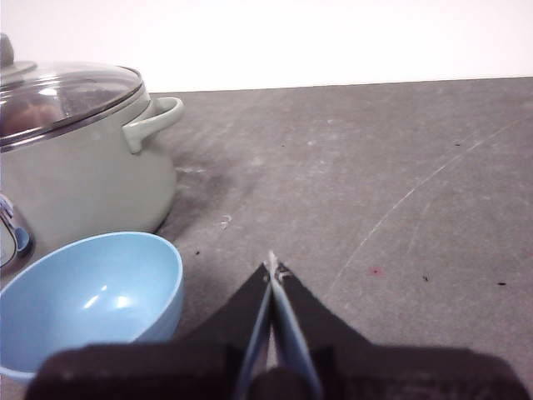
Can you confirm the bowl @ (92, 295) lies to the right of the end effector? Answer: No.
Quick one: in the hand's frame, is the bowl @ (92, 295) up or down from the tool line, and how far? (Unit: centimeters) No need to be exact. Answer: down: 10
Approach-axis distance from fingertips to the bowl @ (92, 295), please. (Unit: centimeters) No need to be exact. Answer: 12
